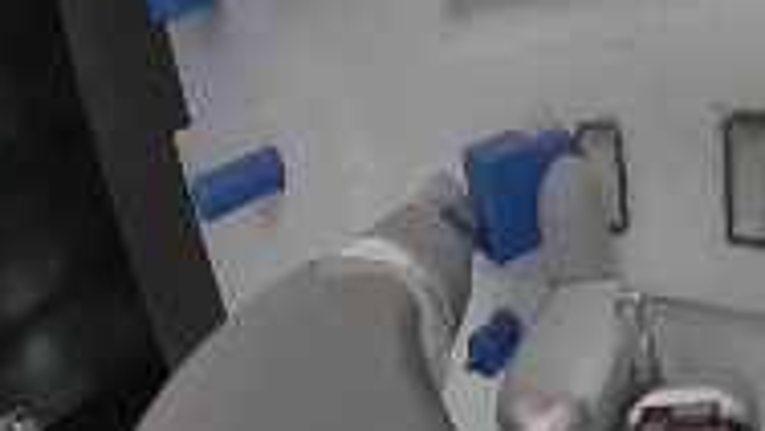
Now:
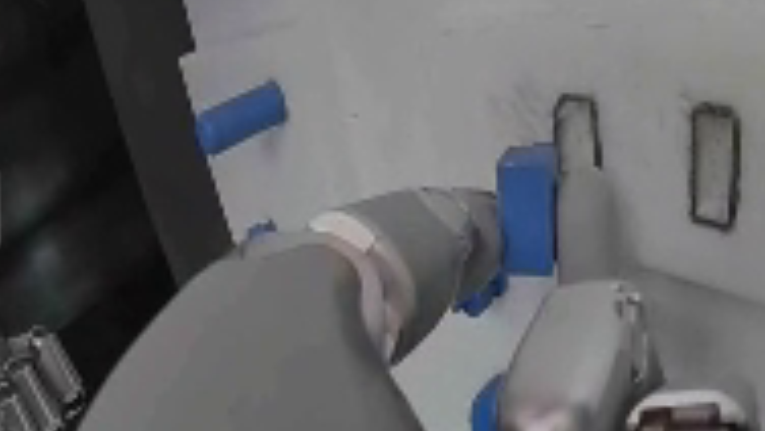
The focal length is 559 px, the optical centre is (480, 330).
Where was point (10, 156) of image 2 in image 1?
[3, 246]
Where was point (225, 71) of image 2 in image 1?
[221, 139]
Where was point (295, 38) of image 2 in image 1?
[294, 100]
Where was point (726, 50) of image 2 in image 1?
[756, 55]
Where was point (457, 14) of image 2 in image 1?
[466, 55]
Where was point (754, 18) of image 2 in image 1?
out of view
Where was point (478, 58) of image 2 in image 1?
[490, 97]
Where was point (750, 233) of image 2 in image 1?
out of view
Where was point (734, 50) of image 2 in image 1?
out of view
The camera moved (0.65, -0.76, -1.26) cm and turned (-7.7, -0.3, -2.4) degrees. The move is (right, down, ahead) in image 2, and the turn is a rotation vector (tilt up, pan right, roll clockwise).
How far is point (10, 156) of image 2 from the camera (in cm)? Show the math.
Same point in image 1: (3, 246)
Lens distortion: too large to triangulate
Depth ≈ 71.6 cm
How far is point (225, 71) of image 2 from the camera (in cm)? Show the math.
Same point in image 1: (221, 139)
Lens distortion: too large to triangulate
Depth ≈ 24.0 cm
